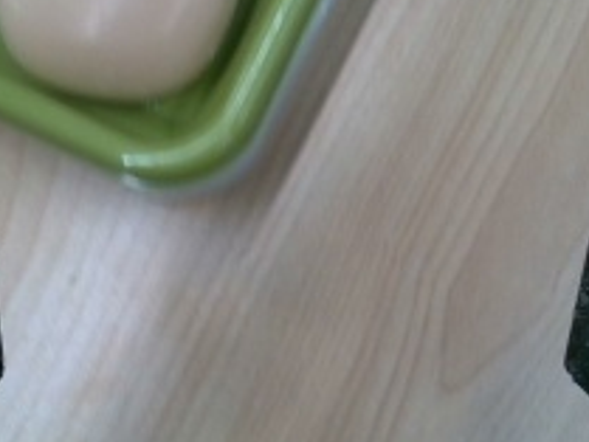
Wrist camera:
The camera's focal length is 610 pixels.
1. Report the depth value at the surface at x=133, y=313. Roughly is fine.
I'd estimate 152 mm.
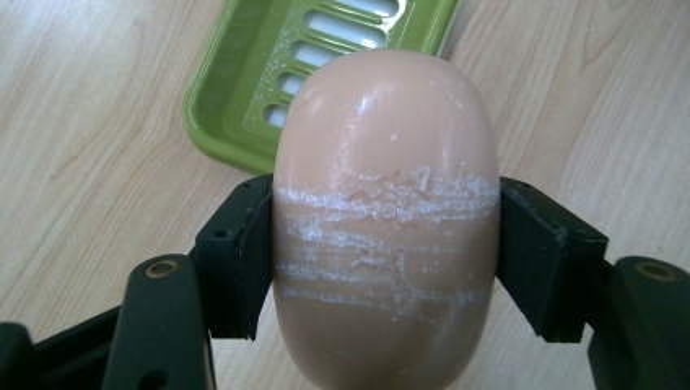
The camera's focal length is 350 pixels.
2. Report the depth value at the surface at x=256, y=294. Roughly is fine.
I'd estimate 75 mm.
